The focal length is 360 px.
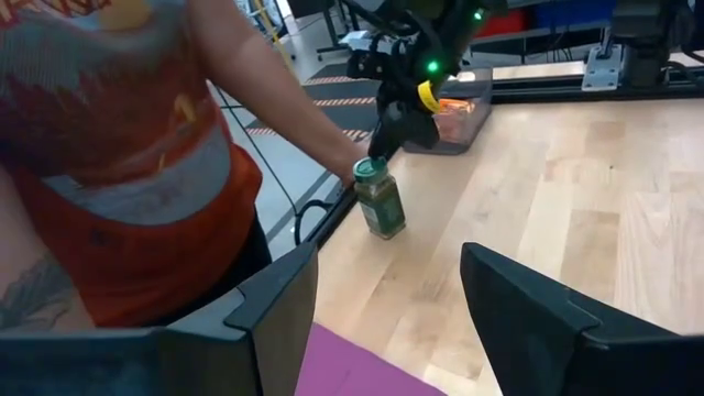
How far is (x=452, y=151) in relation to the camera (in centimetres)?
60.2

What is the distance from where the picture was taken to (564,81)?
2.167 ft

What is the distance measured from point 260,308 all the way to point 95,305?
502 mm

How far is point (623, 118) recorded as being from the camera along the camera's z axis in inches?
21.76

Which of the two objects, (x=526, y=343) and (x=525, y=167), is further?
(x=525, y=167)

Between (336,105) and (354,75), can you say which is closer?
(354,75)

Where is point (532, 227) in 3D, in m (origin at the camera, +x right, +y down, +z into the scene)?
(0.219, 0.032, 0.438)

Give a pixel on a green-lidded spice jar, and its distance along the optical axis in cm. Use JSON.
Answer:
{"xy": [381, 204], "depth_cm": 47.8}

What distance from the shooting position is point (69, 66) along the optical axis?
338 mm

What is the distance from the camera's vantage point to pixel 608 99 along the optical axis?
600 mm

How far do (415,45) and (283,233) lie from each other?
1.751 metres

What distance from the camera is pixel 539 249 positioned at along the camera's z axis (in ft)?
1.346

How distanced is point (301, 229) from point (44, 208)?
1262mm

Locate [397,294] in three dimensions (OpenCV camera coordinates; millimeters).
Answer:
(50, 109, 419)

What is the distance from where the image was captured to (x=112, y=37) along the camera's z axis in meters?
0.360

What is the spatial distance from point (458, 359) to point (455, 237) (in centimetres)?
16.5

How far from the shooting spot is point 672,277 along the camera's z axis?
0.340m

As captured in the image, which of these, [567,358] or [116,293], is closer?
[567,358]
